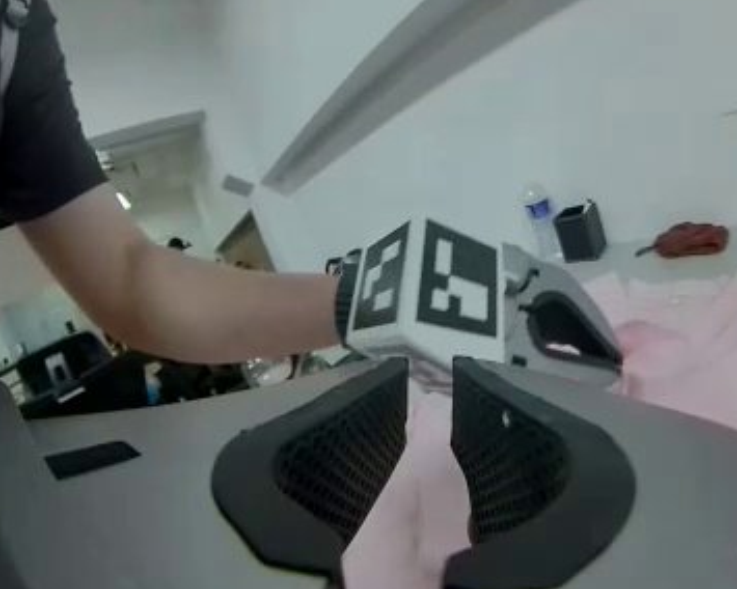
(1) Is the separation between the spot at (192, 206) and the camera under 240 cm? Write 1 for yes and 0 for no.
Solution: 0
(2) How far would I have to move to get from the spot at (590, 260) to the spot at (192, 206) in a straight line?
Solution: 527.5 cm
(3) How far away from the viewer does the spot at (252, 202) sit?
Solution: 222.3 cm
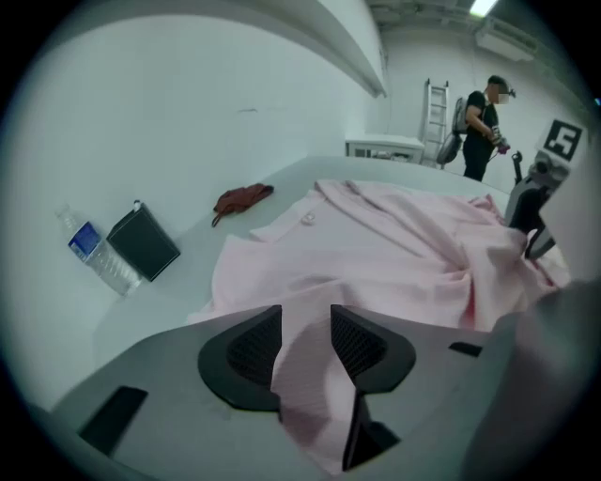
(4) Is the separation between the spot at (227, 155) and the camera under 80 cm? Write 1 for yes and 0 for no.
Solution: 1
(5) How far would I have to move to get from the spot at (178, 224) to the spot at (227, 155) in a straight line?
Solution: 22.1 cm
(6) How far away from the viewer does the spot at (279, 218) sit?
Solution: 25.8 cm
